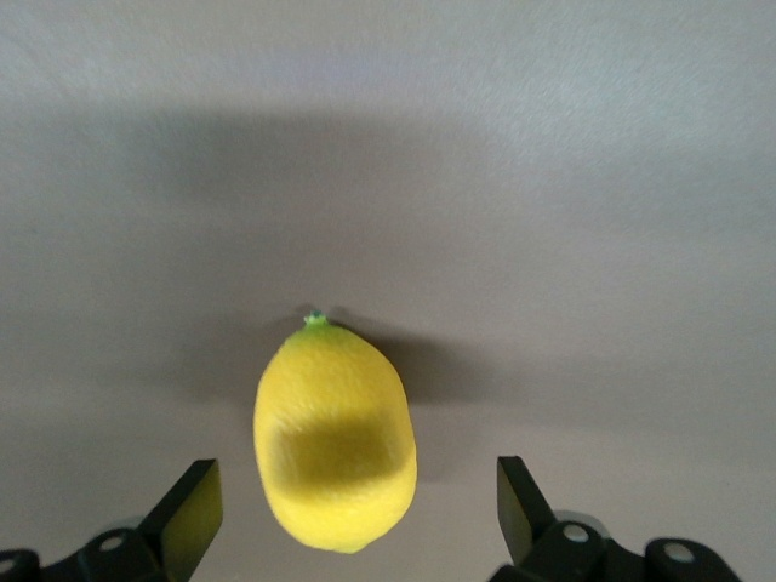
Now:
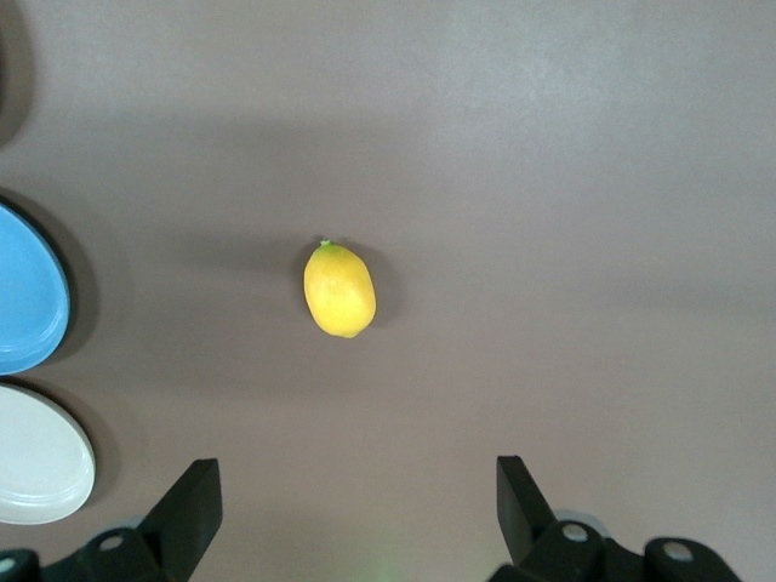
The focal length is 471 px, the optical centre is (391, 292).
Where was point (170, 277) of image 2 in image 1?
out of view
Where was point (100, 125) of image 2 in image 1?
out of view
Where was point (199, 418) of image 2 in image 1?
out of view
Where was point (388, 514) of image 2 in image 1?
out of view
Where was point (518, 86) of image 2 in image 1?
out of view
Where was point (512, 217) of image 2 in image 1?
[712, 279]
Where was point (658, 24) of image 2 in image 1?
out of view
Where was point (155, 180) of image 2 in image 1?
out of view
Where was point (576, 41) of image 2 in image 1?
out of view
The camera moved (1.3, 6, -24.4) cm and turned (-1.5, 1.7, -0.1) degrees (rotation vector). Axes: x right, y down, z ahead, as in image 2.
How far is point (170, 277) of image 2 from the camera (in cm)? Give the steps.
Match in image 1: out of view, so can't triangulate
Depth: about 46.7 cm
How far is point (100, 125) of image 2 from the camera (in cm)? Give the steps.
Match in image 1: out of view, so can't triangulate
Depth: about 41.4 cm
